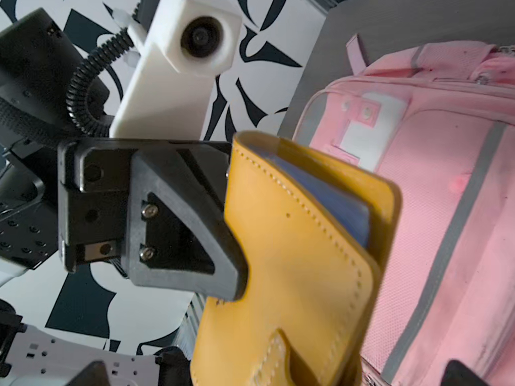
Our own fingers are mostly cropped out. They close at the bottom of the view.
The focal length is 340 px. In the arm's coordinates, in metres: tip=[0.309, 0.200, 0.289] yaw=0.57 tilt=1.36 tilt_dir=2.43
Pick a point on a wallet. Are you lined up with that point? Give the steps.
Wallet: pixel (285, 296)
Going straight down, the gripper lands at: (290, 378)
Gap right in the image ≈ 0.004 m
Gap up in the image ≈ 0.021 m
Image right, in the arm's axes = (cos(yaw), sin(yaw)) = (cos(0.57), sin(0.57)) = (0.842, 0.540)
Image up, in the arm's axes = (-sin(yaw), cos(yaw)) = (-0.540, 0.842)
Move = gap right × image right + gap up × image up = 0.004 × (0.842, 0.540) + 0.021 × (-0.540, 0.842) = (-0.008, 0.020) m
Goal = tip + move = (0.309, 0.200) + (-0.008, 0.020) = (0.301, 0.220) m
Length of the move = √((-0.008)² + 0.020²) = 0.022 m
Lined up (within 0.02 m)? 0.022 ≥ 0.02, so no
